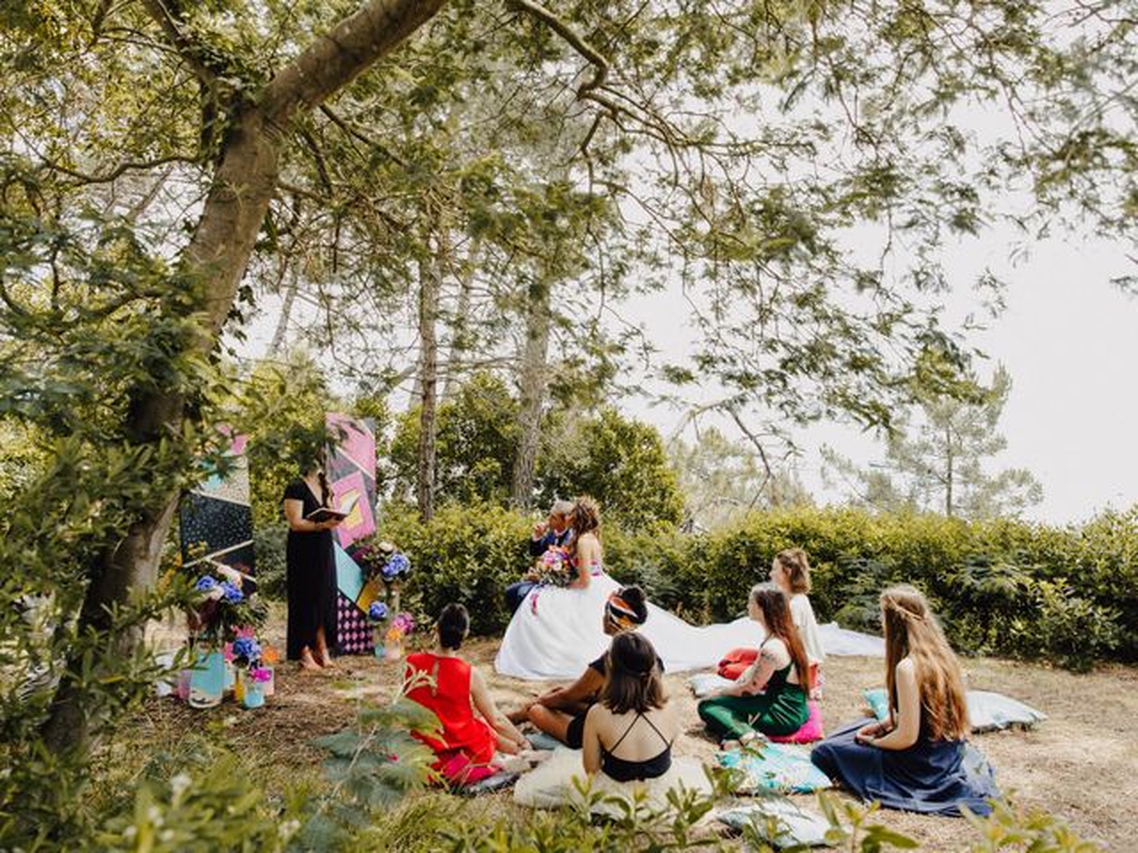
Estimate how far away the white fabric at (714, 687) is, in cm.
631.2
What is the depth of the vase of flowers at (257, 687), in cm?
541.4
